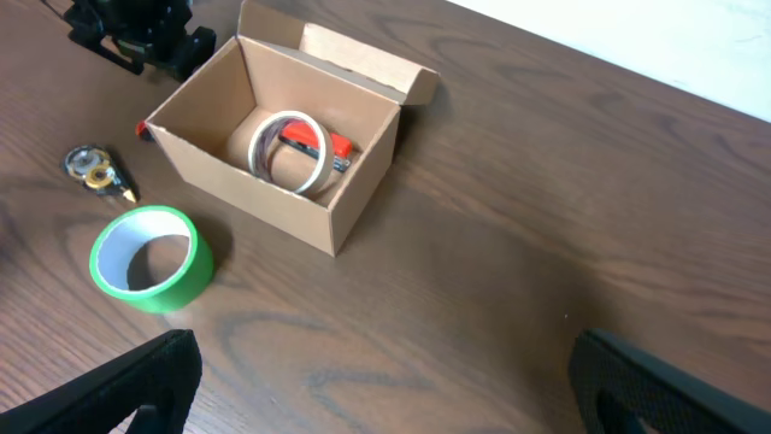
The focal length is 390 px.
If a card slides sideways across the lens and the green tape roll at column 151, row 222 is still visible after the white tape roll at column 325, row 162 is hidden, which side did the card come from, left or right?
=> Right.
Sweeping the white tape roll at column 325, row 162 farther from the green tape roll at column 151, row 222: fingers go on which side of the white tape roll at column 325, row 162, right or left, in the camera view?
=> Left.
